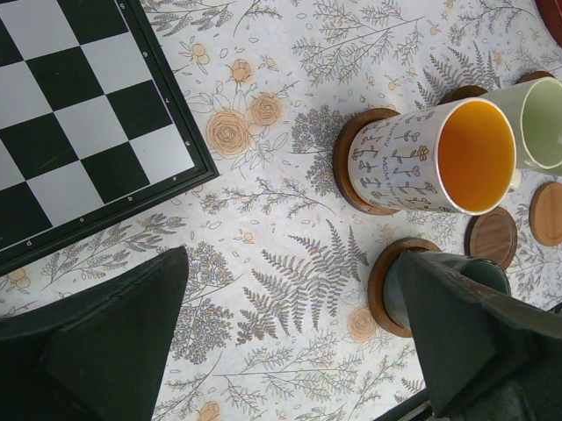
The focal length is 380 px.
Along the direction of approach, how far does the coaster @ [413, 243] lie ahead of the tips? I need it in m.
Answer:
0.162 m.
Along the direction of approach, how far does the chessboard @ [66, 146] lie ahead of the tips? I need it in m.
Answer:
0.121 m.
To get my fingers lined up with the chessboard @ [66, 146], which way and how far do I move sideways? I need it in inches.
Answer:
Left: 6.3 in.
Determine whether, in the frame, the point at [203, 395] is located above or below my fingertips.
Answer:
Below.
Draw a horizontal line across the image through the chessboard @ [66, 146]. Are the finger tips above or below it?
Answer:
Below.
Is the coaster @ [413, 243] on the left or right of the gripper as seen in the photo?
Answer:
Right.
